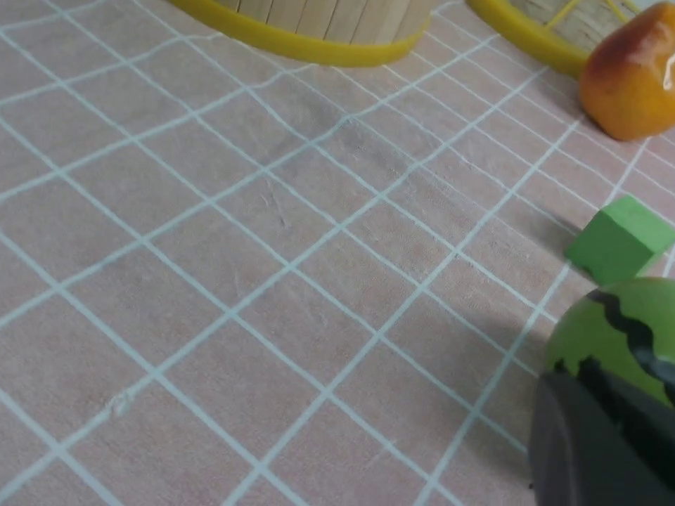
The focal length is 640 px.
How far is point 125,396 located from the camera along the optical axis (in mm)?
207

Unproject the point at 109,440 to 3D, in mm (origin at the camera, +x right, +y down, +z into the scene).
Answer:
(-71, 58, 196)

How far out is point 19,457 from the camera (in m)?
0.18

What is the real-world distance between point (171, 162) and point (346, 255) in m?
0.09

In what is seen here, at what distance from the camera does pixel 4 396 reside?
7.63 inches

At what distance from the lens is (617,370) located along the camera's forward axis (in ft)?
0.71

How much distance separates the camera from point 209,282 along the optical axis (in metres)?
0.25

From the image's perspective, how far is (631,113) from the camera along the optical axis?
0.45m

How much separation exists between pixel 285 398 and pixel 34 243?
110mm

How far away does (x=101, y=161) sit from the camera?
0.910ft

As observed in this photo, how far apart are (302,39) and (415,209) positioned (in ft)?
0.44

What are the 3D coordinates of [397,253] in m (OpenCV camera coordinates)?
(0.028, 0.000, 0.302)

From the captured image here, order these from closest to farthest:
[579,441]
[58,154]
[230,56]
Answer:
[579,441] < [58,154] < [230,56]

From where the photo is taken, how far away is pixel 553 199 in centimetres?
38.4

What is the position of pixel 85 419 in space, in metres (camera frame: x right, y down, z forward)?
(-0.079, 0.052, 0.197)

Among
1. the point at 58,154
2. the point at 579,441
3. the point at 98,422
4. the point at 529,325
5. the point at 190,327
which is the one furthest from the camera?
the point at 529,325

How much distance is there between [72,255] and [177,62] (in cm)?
15.2

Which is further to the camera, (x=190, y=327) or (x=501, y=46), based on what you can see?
(x=501, y=46)

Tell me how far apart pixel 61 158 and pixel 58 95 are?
0.04m

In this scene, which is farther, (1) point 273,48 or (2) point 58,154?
(1) point 273,48

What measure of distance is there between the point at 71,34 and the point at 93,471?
24.0 cm

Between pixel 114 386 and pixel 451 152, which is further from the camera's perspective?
pixel 451 152

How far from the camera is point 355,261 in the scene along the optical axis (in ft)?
0.95
